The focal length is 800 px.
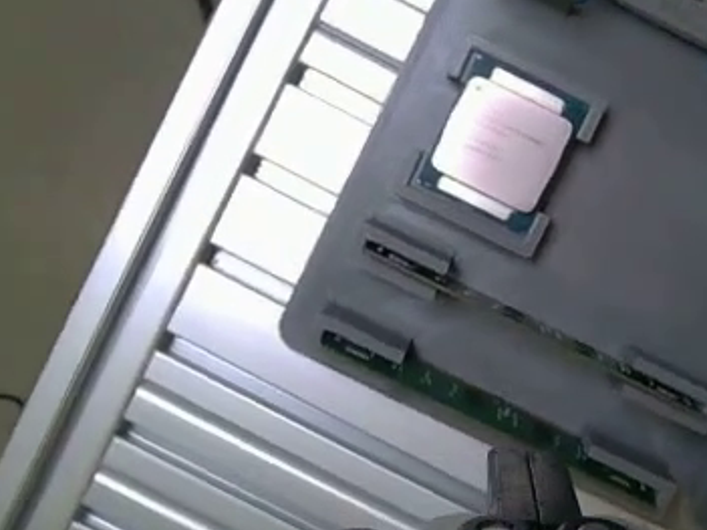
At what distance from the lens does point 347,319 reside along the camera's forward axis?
0.967 ft

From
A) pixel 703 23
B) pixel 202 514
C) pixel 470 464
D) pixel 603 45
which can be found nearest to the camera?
pixel 703 23

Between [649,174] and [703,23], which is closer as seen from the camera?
[703,23]

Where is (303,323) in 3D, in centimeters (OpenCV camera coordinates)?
(-1.9, 2.3, 31.6)

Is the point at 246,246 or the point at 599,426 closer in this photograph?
the point at 599,426

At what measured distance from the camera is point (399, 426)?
31.7 cm

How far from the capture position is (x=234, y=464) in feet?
1.09

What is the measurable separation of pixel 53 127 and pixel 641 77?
108.5 centimetres

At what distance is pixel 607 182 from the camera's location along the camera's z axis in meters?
0.29

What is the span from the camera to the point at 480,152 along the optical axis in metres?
0.28

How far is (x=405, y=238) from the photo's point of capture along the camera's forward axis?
0.29 meters

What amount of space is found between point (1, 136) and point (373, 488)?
3.570ft

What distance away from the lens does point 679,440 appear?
295 millimetres

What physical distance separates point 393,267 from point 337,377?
6.1 centimetres

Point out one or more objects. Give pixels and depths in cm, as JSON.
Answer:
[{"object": "ram", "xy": [476, 410], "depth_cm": 28.8}, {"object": "grey holder", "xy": [685, 252], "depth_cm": 28.9}]

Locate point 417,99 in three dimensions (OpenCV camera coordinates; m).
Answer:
(0.025, -0.063, 0.301)

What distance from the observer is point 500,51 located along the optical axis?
0.28 meters

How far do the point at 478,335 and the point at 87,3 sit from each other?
106.7 centimetres
